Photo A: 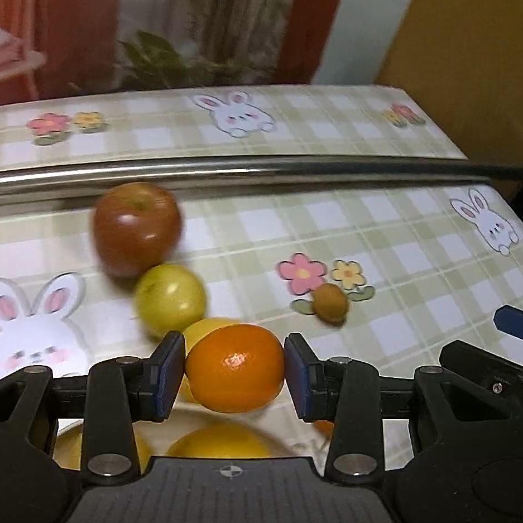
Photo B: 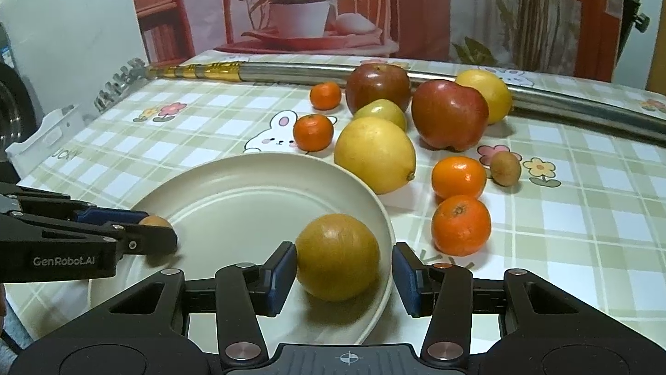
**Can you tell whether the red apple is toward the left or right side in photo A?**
Left

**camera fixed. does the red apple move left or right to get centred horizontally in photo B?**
Left

